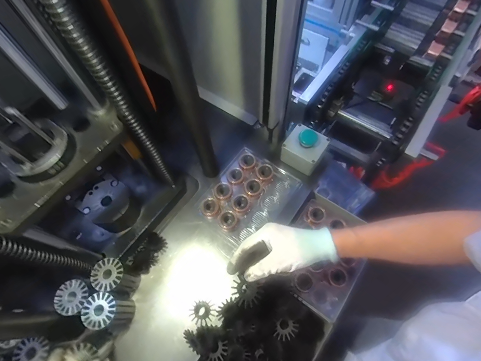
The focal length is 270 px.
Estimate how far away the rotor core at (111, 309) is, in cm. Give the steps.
Endpoints: (80, 312), (135, 312)
Physical span ~ 9.3 cm
Apparent span = 135 - 80 = 55 px
Distance from the camera = focal length * physical span / apparent span = 270 * 9.3 / 55 = 45.7 cm
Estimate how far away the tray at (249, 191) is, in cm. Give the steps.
Endpoints: (275, 165), (216, 235)
Physical span ~ 19.1 cm
Apparent span = sqrt((275 - 216)**2 + (235 - 165)**2) = 92 px
Distance from the camera = focal length * physical span / apparent span = 270 * 19.1 / 92 = 56.1 cm
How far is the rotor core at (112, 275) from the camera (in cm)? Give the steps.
Endpoints: (90, 272), (140, 280)
Physical span ~ 9.1 cm
Apparent span = sqrt((140 - 90)**2 + (280 - 272)**2) = 51 px
Distance from the camera = focal length * physical span / apparent span = 270 * 9.1 / 51 = 48.2 cm
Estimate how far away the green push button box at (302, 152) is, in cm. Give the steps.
Endpoints: (314, 130), (292, 167)
Physical span ~ 9.3 cm
Apparent span = sqrt((314 - 292)**2 + (167 - 130)**2) = 43 px
Distance from the camera = focal length * physical span / apparent span = 270 * 9.3 / 43 = 58.4 cm
